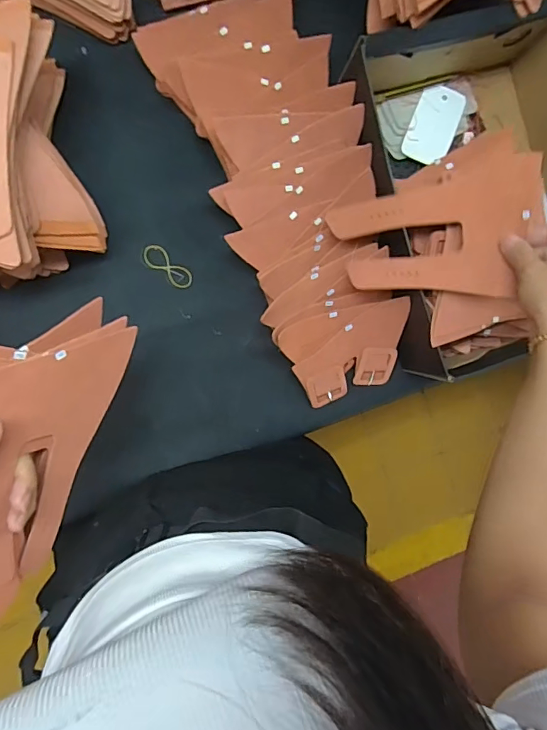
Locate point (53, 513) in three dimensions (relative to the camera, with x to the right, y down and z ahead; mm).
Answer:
(-181, 122, 397)

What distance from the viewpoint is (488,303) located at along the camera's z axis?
19.09 inches

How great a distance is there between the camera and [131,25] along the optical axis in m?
0.510

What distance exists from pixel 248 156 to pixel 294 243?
0.334 feet

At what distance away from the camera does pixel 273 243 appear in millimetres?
503

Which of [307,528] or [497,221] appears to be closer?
[307,528]

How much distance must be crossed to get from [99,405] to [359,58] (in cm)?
39.6

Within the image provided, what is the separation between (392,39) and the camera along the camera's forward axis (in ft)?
1.518

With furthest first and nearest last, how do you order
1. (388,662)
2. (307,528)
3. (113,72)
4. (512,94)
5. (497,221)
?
(512,94)
(113,72)
(497,221)
(307,528)
(388,662)

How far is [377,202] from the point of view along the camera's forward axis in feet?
1.567

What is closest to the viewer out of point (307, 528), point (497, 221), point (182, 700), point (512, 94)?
point (182, 700)

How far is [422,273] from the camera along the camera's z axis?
0.458m

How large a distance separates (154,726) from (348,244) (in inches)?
16.81

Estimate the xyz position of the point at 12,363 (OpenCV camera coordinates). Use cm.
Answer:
(-17.8, -0.1, 32.9)

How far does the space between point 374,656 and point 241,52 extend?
532 millimetres

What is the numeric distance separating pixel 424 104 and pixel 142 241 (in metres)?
0.367

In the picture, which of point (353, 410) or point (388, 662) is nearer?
point (388, 662)

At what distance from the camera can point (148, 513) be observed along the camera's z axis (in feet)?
1.377

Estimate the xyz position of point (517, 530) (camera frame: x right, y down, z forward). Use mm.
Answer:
(180, 122, 355)

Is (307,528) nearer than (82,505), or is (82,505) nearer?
(307,528)

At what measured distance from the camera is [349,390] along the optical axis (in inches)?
22.71

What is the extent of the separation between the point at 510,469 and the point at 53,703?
334mm

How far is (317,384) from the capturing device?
54.7 cm
